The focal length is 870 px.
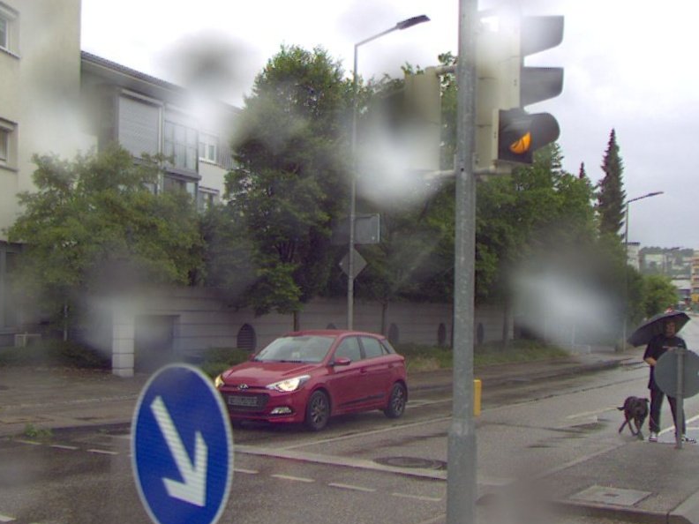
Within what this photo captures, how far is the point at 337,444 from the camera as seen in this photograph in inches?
434

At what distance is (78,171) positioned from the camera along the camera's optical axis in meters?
20.3

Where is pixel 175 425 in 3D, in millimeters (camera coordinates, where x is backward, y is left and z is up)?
(-3022, 621, -558)

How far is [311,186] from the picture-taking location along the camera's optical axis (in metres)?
20.8

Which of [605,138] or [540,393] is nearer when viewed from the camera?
[540,393]

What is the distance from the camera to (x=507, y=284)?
37677 millimetres

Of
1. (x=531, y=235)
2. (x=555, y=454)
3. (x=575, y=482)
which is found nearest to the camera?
(x=575, y=482)

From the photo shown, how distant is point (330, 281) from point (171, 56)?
84.5 ft

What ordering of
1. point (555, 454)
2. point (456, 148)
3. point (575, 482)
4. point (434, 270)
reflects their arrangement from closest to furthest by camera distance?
point (456, 148), point (575, 482), point (555, 454), point (434, 270)

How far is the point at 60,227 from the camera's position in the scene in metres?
19.1

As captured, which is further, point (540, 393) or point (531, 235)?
point (531, 235)

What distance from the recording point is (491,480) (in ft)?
28.9

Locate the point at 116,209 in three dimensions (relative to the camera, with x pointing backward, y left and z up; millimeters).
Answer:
(-19921, 5464, 1177)

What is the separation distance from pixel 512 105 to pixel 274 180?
16.6m

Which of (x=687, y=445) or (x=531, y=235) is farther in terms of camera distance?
(x=531, y=235)

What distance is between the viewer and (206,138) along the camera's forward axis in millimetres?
42852

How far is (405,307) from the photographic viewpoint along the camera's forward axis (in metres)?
34.4

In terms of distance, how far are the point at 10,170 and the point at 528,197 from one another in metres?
18.3

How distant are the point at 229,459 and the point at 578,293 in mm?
34991

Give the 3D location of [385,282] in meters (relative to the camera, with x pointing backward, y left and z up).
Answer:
(-28.10, -1.08, -0.65)

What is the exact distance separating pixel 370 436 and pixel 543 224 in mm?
28424

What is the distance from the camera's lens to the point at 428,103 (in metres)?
5.13

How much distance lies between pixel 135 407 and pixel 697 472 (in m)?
7.15
